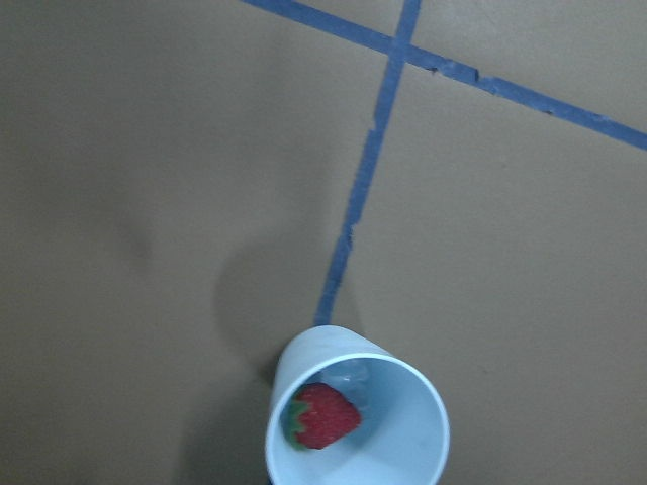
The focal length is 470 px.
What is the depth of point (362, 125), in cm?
26.5
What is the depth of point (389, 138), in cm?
26.8
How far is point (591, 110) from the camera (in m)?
0.285
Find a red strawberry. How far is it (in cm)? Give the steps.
Position in the image: (321, 416)
Edge pixels: (288, 432), (344, 398)
Apparent size = sqrt((344 - 288)^2 + (432 - 398)^2) = 66 px
Actual size ≈ 3.4 cm
Distance from the camera = focal length * actual size / apparent size = 470 * 3.4 / 66 = 24.2 cm
